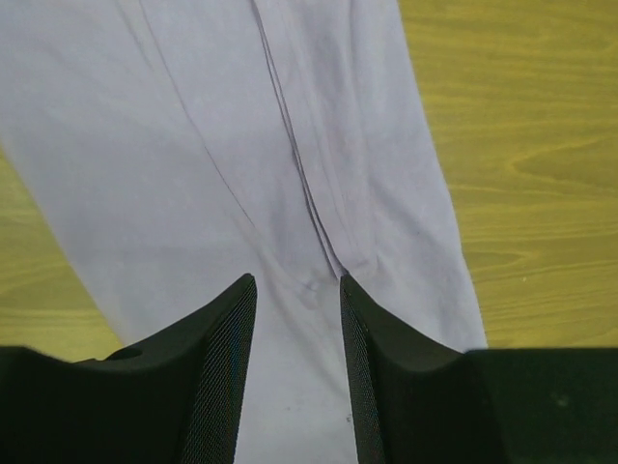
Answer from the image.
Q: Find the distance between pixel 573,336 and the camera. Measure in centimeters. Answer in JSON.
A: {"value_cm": 33.9}
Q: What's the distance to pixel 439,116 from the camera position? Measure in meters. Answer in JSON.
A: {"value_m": 0.265}
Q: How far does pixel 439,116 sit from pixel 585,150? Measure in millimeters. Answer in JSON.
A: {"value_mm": 143}
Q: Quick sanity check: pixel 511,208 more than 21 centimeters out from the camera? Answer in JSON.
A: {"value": true}
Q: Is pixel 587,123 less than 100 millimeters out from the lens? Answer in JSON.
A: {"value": false}
